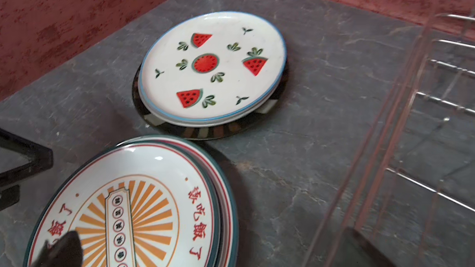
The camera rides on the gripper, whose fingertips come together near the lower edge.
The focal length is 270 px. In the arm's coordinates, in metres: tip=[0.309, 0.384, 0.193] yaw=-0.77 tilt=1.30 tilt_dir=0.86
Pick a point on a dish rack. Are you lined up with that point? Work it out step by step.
Dish rack: pixel (469, 189)
Where the gripper would land, going straight down: below the picture
Offset right in the picture ≈ 0.218 m
Offset up in the picture ≈ 0.101 m
Picture right, in the arm's axes = (cos(yaw), sin(yaw)) = (cos(-0.77), sin(-0.77)) = (0.718, -0.696)
Picture up, in the arm's axes = (-sin(yaw), cos(yaw)) = (0.696, 0.718)
Move = offset right × picture right + offset up × picture up = 0.218 × (0.718, -0.696) + 0.101 × (0.696, 0.718) = (0.227, -0.079) m
Goal = tip + move = (0.309, 0.384) + (0.227, -0.079) = (0.536, 0.305) m
Distance to move = √(0.227² + (-0.079)²) = 0.240 m
Lined up (within 0.02 m)? 0.240 ≥ 0.02, so no
